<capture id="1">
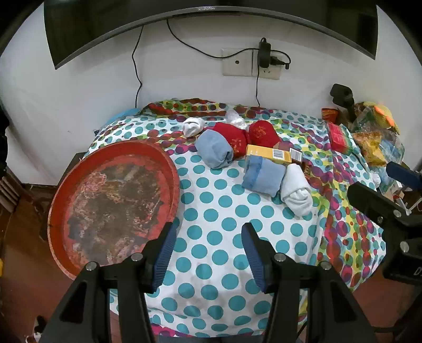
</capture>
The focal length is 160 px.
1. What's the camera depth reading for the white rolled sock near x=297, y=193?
Maybe 234 millimetres.
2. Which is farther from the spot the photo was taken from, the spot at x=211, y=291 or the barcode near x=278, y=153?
The barcode near x=278, y=153 is further.
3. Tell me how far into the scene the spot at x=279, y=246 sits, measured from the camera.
Maybe 225 millimetres.
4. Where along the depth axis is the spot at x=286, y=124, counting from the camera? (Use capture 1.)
I'd say 410 millimetres.
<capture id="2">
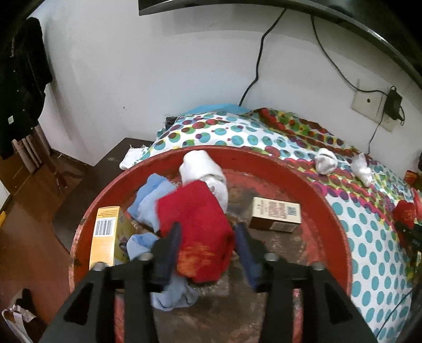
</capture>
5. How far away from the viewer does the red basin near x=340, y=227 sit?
I'd say 143 millimetres.
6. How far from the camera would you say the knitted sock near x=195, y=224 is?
145 millimetres or so.
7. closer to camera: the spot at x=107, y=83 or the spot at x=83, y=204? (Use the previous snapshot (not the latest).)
It's the spot at x=83, y=204.
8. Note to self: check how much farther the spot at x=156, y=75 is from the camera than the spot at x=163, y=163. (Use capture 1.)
Roughly 69 millimetres farther from the camera.
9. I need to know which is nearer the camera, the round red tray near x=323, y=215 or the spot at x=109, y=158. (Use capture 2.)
That's the round red tray near x=323, y=215.
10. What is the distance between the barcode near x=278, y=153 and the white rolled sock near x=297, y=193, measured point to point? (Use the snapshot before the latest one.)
They're about 84 millimetres apart.
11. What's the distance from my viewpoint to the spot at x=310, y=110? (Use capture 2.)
315 millimetres or so.
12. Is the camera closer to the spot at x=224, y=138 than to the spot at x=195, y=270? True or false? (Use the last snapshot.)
False
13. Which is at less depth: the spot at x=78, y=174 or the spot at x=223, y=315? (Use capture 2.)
It looks like the spot at x=223, y=315 is nearer.
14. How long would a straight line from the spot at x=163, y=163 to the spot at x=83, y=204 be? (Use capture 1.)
About 216 millimetres, straight-line.
